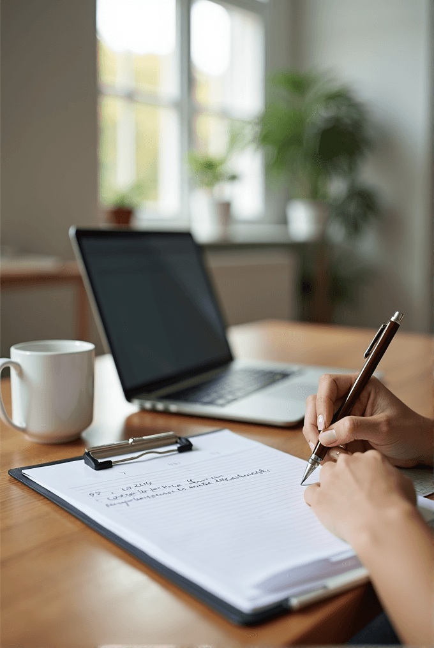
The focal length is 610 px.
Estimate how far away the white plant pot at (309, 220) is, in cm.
386.3
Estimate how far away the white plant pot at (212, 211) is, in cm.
346.7
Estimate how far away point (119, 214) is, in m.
2.908
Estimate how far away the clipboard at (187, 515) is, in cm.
39.1
